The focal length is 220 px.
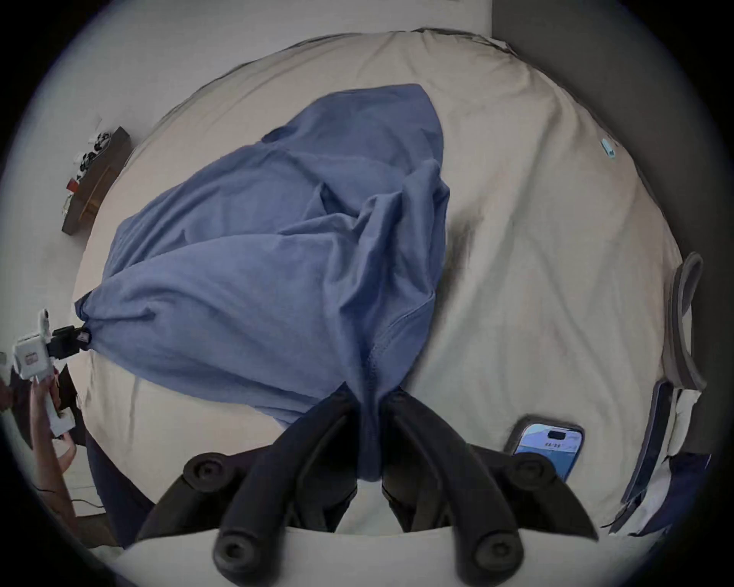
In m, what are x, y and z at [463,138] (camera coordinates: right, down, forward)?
(0.106, -0.170, 0.184)

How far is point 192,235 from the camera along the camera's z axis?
19.1 centimetres

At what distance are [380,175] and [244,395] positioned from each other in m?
0.22

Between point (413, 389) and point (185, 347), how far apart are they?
0.20 meters

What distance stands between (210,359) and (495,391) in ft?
0.74

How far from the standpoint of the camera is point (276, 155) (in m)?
0.20

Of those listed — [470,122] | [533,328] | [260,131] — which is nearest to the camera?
[533,328]

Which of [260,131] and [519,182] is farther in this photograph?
[260,131]

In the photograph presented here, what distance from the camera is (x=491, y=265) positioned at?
147 mm

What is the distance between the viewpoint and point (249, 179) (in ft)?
0.66

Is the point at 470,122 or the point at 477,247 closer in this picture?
the point at 477,247

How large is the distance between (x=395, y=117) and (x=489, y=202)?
14.9 cm

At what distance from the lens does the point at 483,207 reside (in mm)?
159

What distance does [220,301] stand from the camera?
0.15m

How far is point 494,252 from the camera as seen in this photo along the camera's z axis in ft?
0.49

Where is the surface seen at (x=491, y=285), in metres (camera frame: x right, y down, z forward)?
(0.092, -0.007, 0.143)

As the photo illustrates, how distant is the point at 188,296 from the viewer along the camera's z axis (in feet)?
0.53

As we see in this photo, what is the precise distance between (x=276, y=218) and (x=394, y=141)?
13.9 cm

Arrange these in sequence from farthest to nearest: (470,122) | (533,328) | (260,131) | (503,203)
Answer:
(260,131), (470,122), (503,203), (533,328)

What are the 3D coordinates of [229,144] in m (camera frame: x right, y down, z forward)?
(-0.216, -0.236, 0.244)

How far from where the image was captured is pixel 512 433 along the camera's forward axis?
11.4cm

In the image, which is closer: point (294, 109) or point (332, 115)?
point (332, 115)

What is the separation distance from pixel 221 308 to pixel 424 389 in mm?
168
